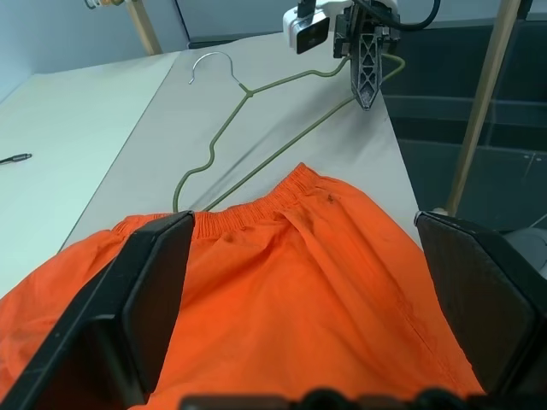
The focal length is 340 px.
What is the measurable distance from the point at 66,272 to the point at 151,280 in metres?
0.32

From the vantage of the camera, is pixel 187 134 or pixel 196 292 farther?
pixel 187 134

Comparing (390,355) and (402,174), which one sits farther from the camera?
(402,174)

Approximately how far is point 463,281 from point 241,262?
0.23 meters

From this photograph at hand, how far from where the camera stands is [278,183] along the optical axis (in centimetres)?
37.6

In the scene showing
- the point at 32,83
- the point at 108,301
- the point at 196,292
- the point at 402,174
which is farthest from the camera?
the point at 32,83

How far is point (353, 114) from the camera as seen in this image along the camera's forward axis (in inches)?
17.16

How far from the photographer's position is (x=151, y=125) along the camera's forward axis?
533 millimetres

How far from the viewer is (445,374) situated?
21.1 centimetres

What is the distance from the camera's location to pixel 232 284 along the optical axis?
0.28 m

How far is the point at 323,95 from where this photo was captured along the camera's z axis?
19.10 inches

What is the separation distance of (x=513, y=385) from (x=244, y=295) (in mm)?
223

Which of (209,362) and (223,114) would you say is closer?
(209,362)

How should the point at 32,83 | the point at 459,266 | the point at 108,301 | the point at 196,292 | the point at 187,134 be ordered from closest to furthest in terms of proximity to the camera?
1. the point at 108,301
2. the point at 459,266
3. the point at 196,292
4. the point at 187,134
5. the point at 32,83

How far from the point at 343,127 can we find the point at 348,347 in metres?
0.28

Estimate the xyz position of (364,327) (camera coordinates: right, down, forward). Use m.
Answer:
(0.066, 0.088, 0.238)

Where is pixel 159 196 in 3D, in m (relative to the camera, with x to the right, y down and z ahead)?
(-0.135, -0.011, 0.403)

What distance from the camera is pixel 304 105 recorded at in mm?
476

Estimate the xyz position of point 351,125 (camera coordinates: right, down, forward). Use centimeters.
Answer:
(10.0, -9.9, 42.1)

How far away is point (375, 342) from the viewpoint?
0.23 m

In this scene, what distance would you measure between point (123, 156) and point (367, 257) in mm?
377

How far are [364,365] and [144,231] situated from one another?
0.648 ft

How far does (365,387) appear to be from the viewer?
0.21 m
